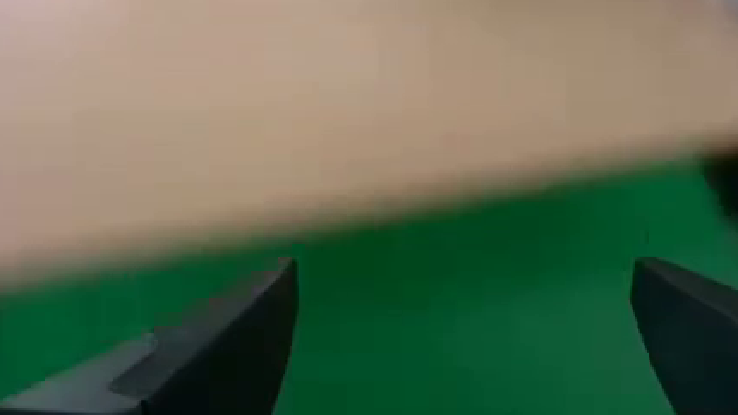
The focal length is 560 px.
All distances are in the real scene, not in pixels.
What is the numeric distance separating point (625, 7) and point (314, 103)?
0.109m

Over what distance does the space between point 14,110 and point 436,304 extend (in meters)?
0.194

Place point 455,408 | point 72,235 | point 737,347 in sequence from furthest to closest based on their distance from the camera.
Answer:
point 455,408
point 72,235
point 737,347

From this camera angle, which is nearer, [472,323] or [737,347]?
[737,347]

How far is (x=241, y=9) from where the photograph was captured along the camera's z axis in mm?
185

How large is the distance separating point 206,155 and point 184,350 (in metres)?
0.105

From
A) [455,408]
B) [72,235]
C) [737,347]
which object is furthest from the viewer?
[455,408]

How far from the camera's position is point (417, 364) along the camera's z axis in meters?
0.276

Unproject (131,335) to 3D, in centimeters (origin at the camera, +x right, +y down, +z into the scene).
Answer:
(-11.7, 6.3, 29.1)

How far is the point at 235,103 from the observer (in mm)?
175

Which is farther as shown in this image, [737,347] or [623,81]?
[623,81]

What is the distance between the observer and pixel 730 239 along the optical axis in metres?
0.287

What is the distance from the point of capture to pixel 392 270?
29.2 cm

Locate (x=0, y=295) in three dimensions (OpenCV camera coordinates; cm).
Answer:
(-18.6, 4.5, 30.4)

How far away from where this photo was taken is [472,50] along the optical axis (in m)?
0.177

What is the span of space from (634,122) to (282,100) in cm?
11.0

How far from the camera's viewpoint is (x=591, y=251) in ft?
0.948

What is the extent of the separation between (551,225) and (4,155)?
0.239 m

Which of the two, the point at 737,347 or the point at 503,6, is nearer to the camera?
the point at 737,347

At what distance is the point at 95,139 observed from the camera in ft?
0.562

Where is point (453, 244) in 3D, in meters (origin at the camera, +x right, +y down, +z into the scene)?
(0.046, 0.020, 0.295)

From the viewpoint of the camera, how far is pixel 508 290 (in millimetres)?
284

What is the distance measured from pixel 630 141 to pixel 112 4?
169 mm
